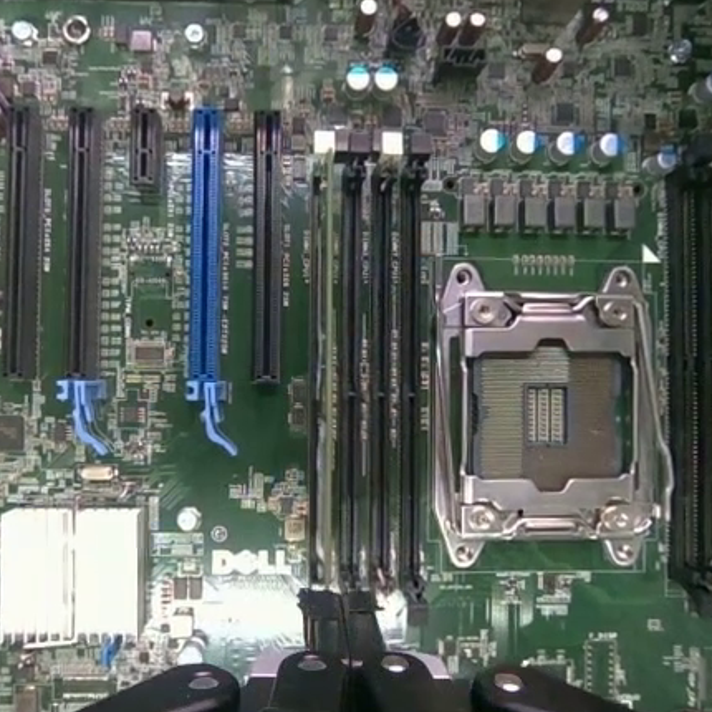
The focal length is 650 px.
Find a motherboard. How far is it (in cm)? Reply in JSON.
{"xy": [378, 283], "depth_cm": 22.4}
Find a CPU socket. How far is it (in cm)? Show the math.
Position in the image: (547, 399)
Edges: (550, 294), (553, 539)
Size in the image = sqrt((553 - 550)**2 + (539 - 294)**2) = 245 px
Physical size ~ 8.3 cm
Depth = focal length * physical size / size in the image = 650 * 8.3 / 245 = 22.0 cm
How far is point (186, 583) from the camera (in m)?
0.220
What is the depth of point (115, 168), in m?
0.224
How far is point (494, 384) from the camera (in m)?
0.223
